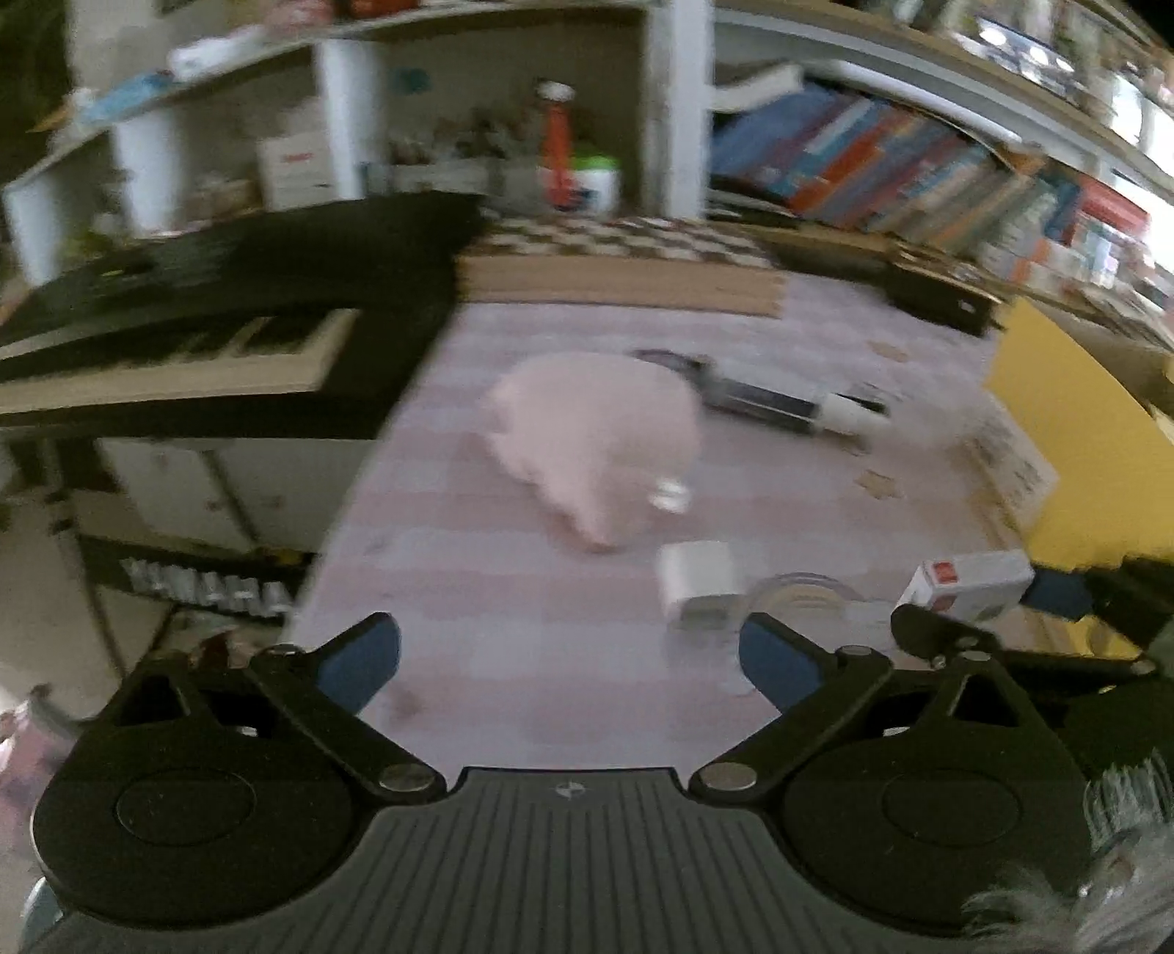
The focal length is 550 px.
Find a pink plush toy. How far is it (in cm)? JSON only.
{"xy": [605, 432], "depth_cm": 22.3}
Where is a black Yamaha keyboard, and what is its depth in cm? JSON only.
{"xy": [295, 323], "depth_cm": 41.3}
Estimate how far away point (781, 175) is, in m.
0.545
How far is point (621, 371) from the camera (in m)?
0.238
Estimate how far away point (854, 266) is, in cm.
54.6
